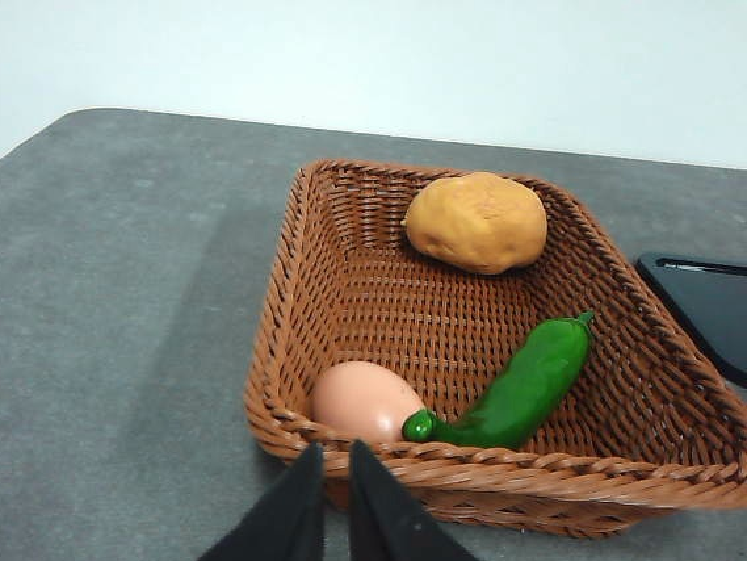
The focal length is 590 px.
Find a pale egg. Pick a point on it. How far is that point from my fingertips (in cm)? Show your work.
Where the fingertips would meet: at (341, 459), depth ≈ 12.3 cm
Pale egg: at (364, 398), depth ≈ 24.4 cm
Ahead = object depth - fingertip depth = 24.4 - 12.3 = 12.1 cm
Right of the fingertips ≈ 1.0 cm
Down from the fingertips ≈ 0.4 cm
Total distance = √(ahead² + right² + down²) = √(12.1² + 1.0² + 0.4²) = 12.1 cm
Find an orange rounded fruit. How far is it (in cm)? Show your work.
Pixel: (475, 221)
Opposite edges: (415, 197), (543, 246)
Size in pixels = √((543 - 415)² + (246 - 197)²) = 137 px
Real size ≈ 9.1 cm
Distance from the camera = focal length × real size / size in pixels = 590 × 9.1 / 137 = 39.2 cm
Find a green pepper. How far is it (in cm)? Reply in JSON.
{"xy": [517, 388], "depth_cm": 27.8}
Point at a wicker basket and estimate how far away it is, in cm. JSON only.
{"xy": [286, 289], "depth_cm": 28.2}
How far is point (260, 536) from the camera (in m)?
0.085
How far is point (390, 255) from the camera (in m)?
0.435
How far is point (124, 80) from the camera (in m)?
0.685
